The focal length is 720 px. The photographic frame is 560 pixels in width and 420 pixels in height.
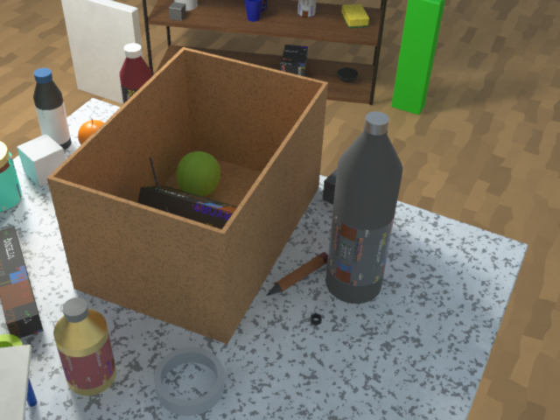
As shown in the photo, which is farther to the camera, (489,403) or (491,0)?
(491,0)

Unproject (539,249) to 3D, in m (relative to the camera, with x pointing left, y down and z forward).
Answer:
(-0.785, 0.120, 2.190)

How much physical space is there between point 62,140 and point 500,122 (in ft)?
5.986

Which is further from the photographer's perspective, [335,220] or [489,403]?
[489,403]

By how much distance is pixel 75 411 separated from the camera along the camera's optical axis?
0.949m

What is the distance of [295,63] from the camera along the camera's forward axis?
2.802m

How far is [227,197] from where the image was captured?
1.270 m

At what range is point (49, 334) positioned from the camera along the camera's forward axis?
104.1 cm

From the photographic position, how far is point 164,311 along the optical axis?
3.442 ft

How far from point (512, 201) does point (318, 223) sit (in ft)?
4.317

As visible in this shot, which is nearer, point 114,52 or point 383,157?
point 383,157

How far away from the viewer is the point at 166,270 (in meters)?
0.984

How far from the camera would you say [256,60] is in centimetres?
292.9

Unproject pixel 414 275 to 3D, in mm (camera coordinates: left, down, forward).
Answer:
(-213, 103, 1149)

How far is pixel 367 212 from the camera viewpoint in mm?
974

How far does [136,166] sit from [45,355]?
0.333 metres

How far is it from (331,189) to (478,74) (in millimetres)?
1895
